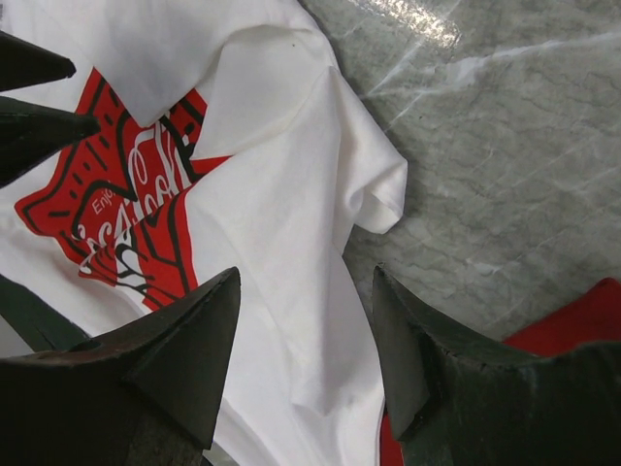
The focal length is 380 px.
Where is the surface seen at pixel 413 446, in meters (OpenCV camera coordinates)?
(0.021, 0.047, 0.083)

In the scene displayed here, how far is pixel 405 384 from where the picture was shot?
0.298 feet

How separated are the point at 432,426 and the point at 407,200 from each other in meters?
0.16

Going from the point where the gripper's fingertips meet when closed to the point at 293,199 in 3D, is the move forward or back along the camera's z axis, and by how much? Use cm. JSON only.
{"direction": "forward", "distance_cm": 5.2}

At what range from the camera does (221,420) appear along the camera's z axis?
1.209 ft

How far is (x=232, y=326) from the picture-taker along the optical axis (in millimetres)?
135

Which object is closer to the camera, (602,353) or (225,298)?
(602,353)

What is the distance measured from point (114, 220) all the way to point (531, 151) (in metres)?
0.33

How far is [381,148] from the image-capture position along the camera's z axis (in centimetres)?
19.8

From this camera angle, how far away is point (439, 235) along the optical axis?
0.22 metres

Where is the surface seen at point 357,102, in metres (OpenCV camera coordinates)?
(0.021, -0.068, 0.202)

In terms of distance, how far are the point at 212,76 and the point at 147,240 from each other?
130 mm

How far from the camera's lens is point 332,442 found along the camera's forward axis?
0.28 meters

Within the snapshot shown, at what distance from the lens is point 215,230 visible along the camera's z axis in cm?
23.2

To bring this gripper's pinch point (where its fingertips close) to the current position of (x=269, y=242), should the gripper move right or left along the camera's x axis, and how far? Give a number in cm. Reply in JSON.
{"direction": "left", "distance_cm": 2.1}

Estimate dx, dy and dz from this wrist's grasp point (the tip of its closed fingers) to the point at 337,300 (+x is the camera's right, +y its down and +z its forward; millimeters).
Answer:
(17, 23, 76)

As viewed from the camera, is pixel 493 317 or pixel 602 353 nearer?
pixel 602 353

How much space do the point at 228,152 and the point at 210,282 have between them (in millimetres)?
161

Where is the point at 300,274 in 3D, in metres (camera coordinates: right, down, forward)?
(-0.010, 0.023, 0.207)

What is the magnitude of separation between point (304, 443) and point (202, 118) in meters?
0.27

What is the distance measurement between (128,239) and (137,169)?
61 mm

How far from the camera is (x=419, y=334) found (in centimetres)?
8.4

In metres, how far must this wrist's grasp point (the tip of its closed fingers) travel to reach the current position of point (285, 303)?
0.07

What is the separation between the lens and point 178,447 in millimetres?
86

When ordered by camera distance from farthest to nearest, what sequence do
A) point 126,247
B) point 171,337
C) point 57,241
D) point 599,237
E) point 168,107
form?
point 57,241 → point 126,247 → point 168,107 → point 599,237 → point 171,337

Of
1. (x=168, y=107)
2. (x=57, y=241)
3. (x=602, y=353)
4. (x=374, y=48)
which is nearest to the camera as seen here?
(x=602, y=353)
